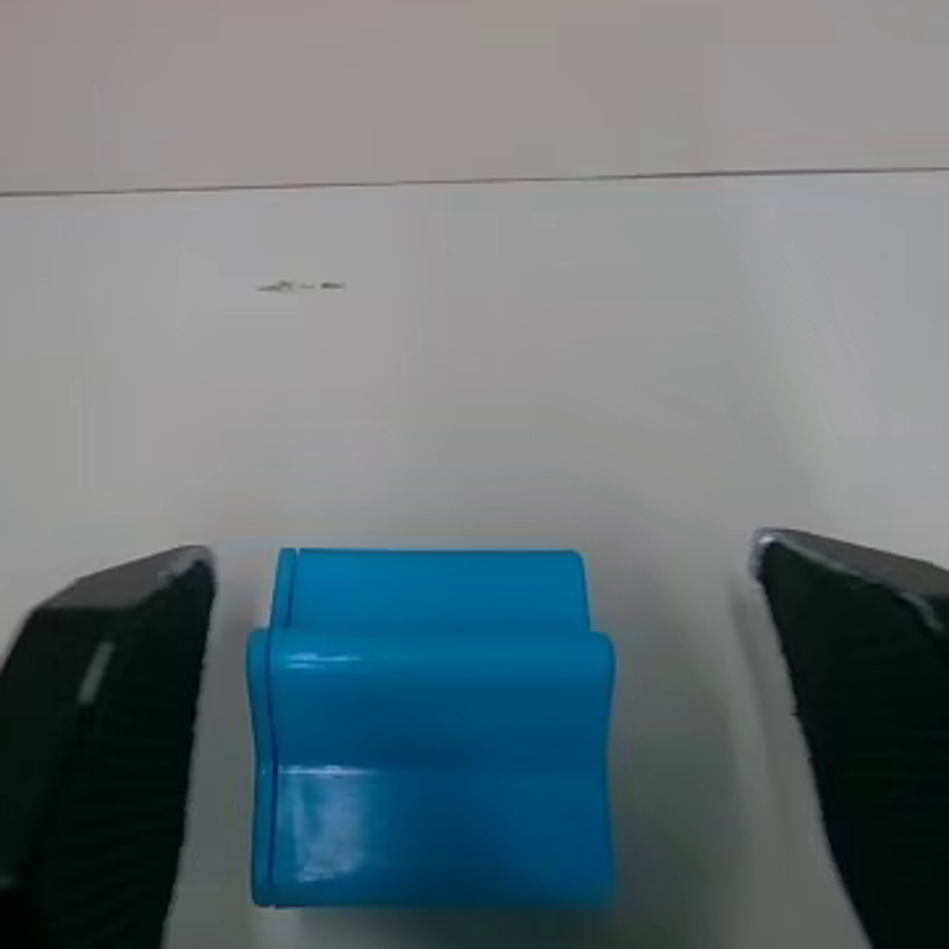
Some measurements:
[request] Is the blue block's width bigger than 5 centimetres?
[reply] no
[request] How far away does the blue block sit from the point where this was shot?
[reply] 8.5 centimetres from the camera.
